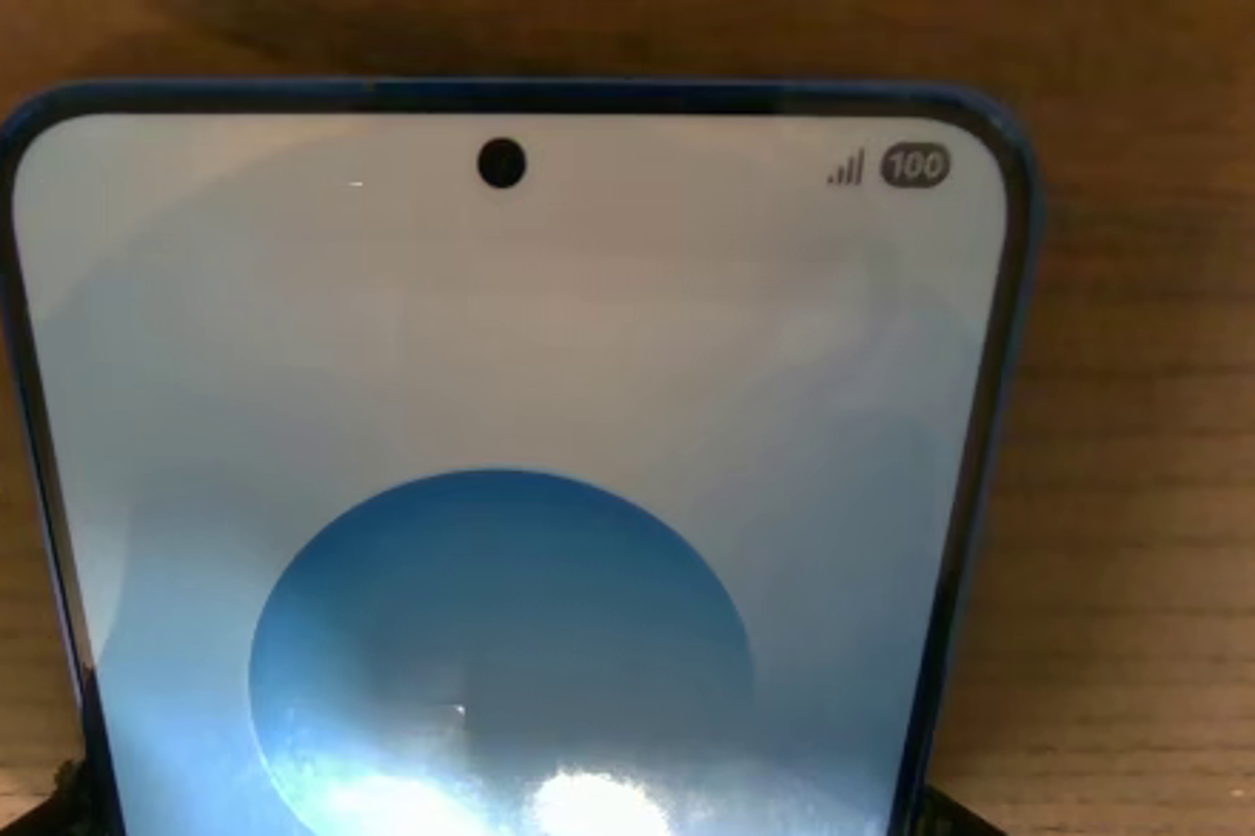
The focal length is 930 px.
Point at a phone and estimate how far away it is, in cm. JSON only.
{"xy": [514, 360], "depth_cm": 6.8}
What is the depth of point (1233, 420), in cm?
7.8
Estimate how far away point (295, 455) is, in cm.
7.1
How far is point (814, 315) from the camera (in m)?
0.067
